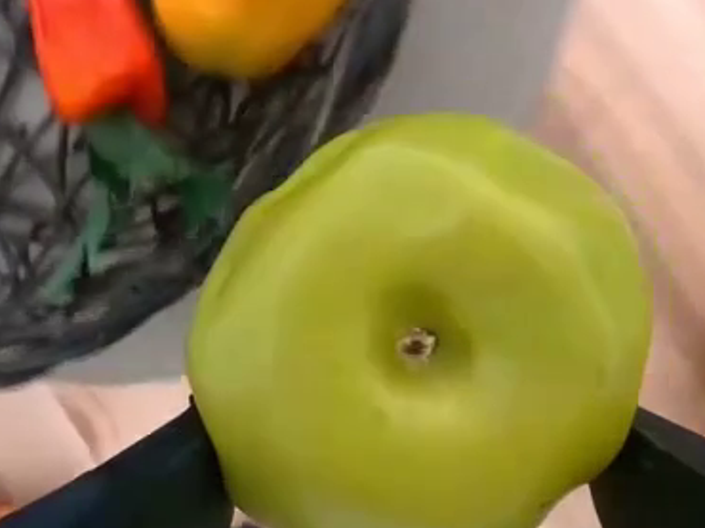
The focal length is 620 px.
- If you sort the orange-red pepper at pixel <94, 46> and the green apple by negative x ascending, which is at index 0, the green apple or the orange-red pepper at pixel <94, 46>?
A: the green apple B: the orange-red pepper
- A
- Which of the orange-red pepper at pixel <94, 46> or the green apple does not have the other one to its right, from the camera's view?
A: the orange-red pepper B: the green apple
- B
- Which wording, farther from or closer to, turns 'the orange-red pepper at pixel <94, 46> is ___ the lens than the green apple' into an incorrect statement?
A: farther from B: closer to
- B
